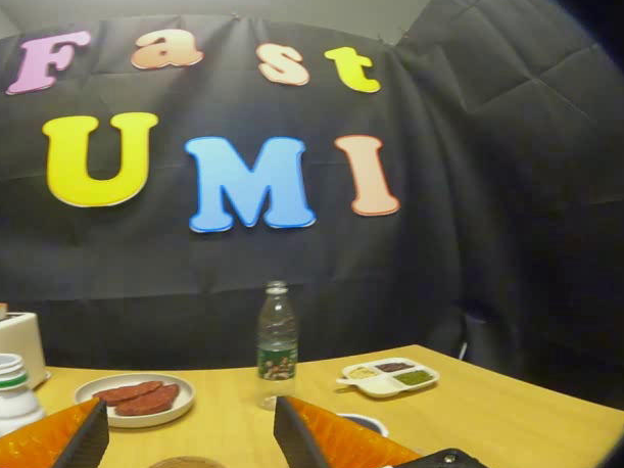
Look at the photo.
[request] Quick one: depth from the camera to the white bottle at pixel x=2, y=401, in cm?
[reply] Estimated at 10.3 cm.
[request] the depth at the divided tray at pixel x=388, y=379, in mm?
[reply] I'd say 524 mm.
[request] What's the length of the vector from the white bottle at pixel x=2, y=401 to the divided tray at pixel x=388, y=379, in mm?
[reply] The distance is about 552 mm.
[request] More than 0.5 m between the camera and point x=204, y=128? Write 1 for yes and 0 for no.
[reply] 1
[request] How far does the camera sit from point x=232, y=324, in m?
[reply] Maybe 0.797 m.
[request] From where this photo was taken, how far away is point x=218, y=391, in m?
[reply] Roughly 0.450 m from the viewpoint.
